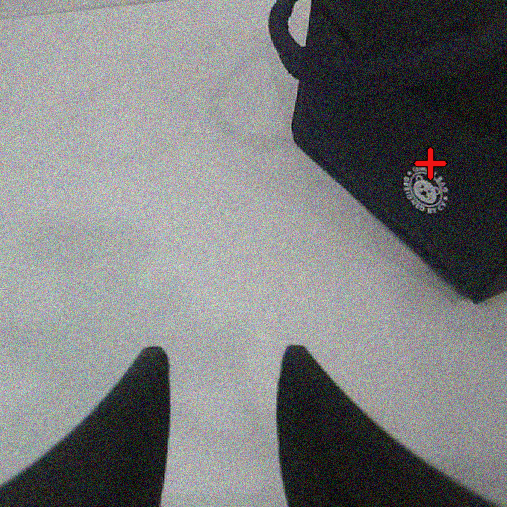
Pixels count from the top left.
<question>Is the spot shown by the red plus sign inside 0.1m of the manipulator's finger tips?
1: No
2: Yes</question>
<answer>1</answer>
